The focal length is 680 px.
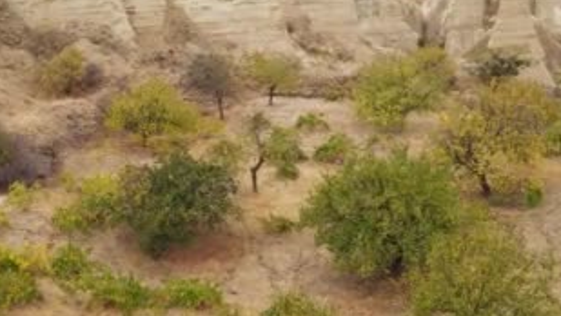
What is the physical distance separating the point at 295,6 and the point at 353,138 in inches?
629

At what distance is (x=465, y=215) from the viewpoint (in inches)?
608

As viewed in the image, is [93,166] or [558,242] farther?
[93,166]

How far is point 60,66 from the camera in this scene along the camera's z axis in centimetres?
2636

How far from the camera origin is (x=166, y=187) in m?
17.0

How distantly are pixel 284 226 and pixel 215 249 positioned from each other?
1944mm

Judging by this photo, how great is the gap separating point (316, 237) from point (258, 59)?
17090 mm

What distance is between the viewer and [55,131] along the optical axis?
23155mm

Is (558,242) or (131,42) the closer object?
(558,242)

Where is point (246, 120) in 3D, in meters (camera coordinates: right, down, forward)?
(-1.45, -1.56, 28.31)

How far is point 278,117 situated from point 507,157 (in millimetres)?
10732

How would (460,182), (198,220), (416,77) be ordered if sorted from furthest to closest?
(416,77) > (460,182) > (198,220)

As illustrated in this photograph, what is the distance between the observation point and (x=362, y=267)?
14646 mm

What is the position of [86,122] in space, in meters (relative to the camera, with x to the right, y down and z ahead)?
(-7.03, -1.29, 24.41)

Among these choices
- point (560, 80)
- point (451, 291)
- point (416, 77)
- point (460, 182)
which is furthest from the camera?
point (560, 80)

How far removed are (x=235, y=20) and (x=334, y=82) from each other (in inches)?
245

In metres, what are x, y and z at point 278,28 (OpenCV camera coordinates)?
(-0.11, -6.91, 36.04)

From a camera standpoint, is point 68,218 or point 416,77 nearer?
point 68,218

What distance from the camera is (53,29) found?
29.1 metres

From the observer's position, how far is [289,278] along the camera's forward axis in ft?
51.7

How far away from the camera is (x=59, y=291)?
555 inches

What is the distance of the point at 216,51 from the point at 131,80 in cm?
703

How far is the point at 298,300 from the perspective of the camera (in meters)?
10.2
